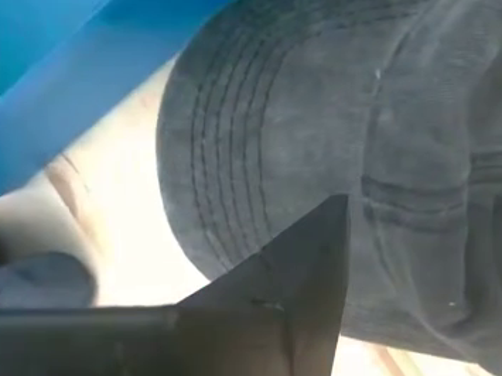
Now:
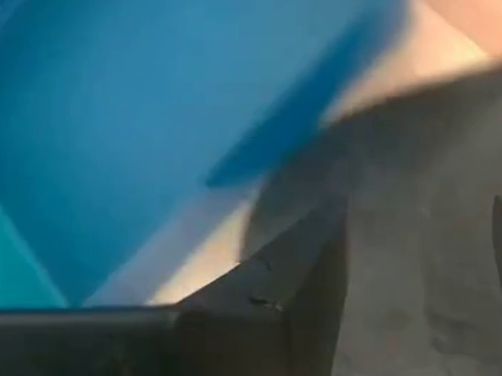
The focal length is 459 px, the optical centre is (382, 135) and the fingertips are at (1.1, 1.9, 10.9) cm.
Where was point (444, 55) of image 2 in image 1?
out of view
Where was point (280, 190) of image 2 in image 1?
[214, 39]
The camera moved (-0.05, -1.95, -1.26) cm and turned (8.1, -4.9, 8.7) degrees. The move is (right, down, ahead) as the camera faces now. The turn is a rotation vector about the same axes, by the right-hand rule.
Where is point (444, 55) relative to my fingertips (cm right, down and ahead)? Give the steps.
In image 1: out of view, so can't triangulate
Depth by eye: about 19.0 cm
Right of the camera = (x - centre x) * depth / focal length = (444 - 382) * 19.0 / 459 = 2.6 cm
Down from the camera = (y - centre y) * depth / focal length = (55 - 135) * 19.0 / 459 = -3.3 cm
Offset = (right, down, depth) - fingertips = (2.6, -3.3, 19.0) - (1.1, 1.9, 10.9) = (1.5, -5.2, 8.1) cm
Between the fingers? no
